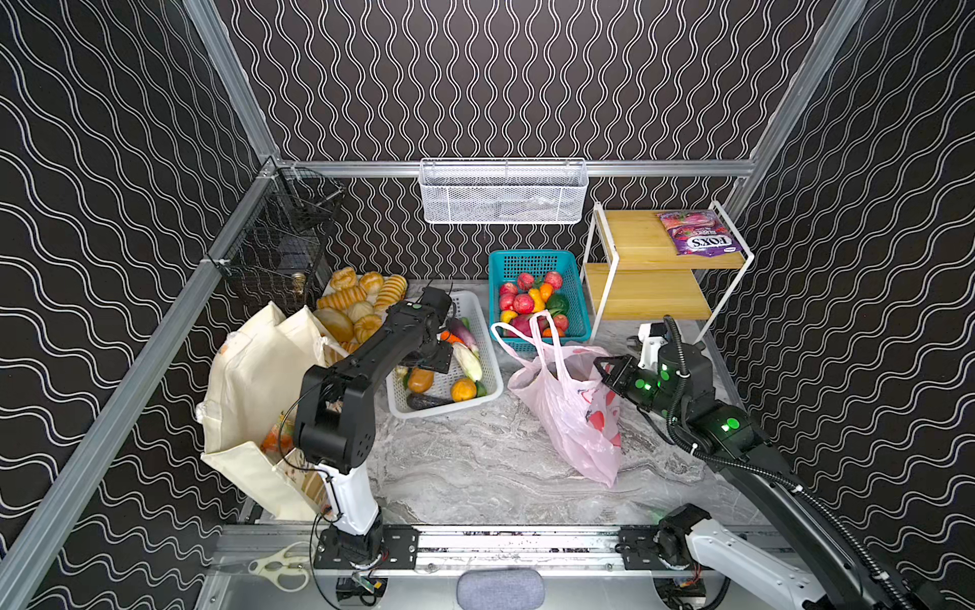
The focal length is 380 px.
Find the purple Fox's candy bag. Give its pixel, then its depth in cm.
(702, 232), 82.2 cm
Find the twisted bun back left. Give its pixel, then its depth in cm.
(343, 278), 118.0 cm
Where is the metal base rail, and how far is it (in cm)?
(583, 548), 76.9 cm
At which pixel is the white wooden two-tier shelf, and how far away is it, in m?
(640, 264), 0.805 m
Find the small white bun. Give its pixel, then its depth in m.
(357, 310), 1.091 m
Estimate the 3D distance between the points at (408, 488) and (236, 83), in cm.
93.4
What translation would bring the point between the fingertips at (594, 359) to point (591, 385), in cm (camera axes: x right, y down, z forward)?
-1.7, 4.4, -3.6
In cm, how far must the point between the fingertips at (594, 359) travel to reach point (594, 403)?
10.6
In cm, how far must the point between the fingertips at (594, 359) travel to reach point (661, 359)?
19.9
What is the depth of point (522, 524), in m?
0.795
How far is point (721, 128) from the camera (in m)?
0.895
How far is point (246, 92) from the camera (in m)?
0.810
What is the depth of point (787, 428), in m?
0.851
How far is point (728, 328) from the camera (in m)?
1.083
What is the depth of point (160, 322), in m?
0.624
